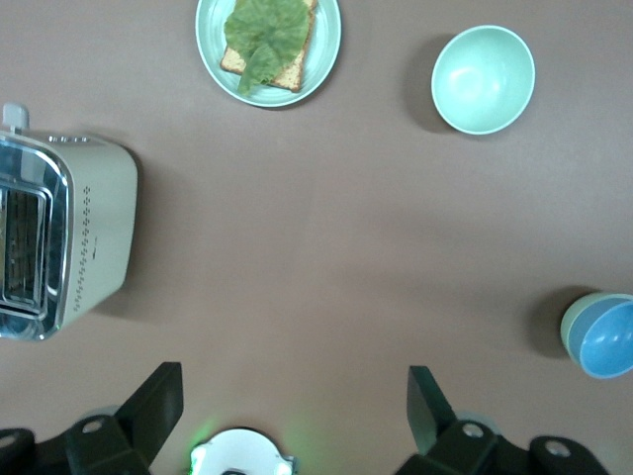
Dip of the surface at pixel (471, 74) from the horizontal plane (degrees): 11
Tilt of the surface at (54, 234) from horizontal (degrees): 7
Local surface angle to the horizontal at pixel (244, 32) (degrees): 6
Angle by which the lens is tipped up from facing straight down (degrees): 14
